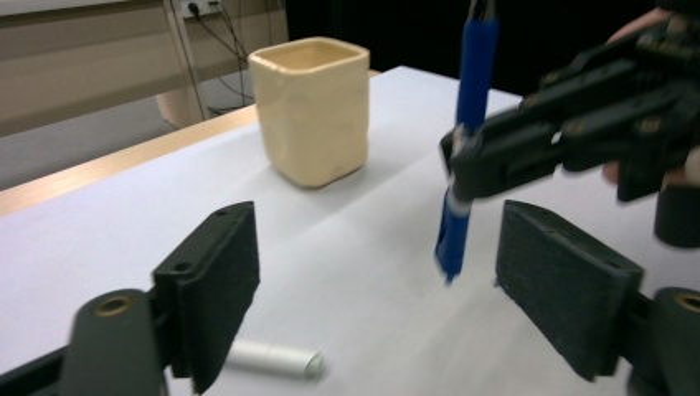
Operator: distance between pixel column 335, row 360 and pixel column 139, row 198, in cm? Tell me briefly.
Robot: Somewhere around 24.7 centimeters.
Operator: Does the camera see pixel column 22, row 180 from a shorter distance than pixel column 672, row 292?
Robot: No.
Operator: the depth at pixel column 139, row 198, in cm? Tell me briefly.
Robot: 33.4 centimeters, roughly.
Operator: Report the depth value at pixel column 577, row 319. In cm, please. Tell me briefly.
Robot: 7.2 centimeters from the camera.
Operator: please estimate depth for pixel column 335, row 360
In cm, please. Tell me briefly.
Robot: About 20.5 centimeters from the camera.
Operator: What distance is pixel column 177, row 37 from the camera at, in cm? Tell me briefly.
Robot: Approximately 145.4 centimeters.
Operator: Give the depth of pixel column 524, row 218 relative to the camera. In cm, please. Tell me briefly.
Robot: Estimated at 8.6 centimeters.
